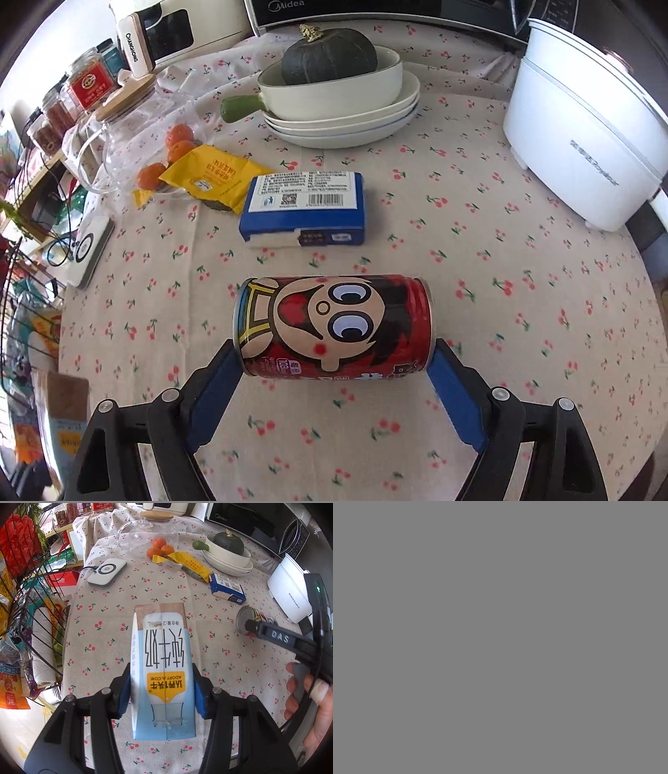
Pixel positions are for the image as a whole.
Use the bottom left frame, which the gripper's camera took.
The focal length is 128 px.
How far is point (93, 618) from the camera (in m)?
0.20
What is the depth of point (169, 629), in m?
0.10
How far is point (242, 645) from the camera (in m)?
0.22
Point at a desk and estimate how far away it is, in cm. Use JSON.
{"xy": [104, 620], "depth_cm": 20.2}
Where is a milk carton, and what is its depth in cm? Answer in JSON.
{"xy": [162, 669], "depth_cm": 9.3}
